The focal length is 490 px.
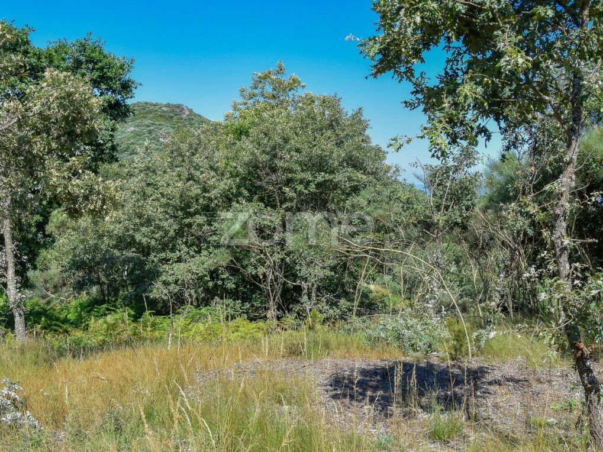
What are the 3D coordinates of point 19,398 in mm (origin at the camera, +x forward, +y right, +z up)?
(4200, -2439, -1493)

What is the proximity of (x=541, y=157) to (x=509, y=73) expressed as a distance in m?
4.64

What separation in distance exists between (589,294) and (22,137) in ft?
21.4

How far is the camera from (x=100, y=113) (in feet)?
36.6

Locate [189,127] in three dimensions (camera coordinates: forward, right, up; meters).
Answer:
(18.06, -4.12, 3.62)

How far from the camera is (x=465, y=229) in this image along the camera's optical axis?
10074mm

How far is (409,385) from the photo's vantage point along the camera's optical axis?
4842mm

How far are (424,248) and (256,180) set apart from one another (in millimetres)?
5491

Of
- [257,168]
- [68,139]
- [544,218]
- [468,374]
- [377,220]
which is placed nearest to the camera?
[544,218]

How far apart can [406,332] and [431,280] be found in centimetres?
201

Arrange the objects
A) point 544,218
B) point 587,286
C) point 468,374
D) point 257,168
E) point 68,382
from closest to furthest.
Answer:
point 587,286
point 544,218
point 68,382
point 468,374
point 257,168

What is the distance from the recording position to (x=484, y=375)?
6067 mm

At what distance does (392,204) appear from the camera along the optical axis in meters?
11.0

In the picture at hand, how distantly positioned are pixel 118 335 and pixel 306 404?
7.58 meters

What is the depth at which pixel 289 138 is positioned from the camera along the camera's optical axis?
13492 mm

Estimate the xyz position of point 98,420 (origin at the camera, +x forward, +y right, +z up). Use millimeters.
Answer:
(3989, -1663, -1592)

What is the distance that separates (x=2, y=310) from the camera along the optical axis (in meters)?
12.6

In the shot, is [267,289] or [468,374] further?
[267,289]

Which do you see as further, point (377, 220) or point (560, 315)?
point (377, 220)

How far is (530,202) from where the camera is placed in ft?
12.5

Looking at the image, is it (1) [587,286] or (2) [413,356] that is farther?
(2) [413,356]

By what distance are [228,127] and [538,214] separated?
78.4 feet

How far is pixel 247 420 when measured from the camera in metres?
3.82
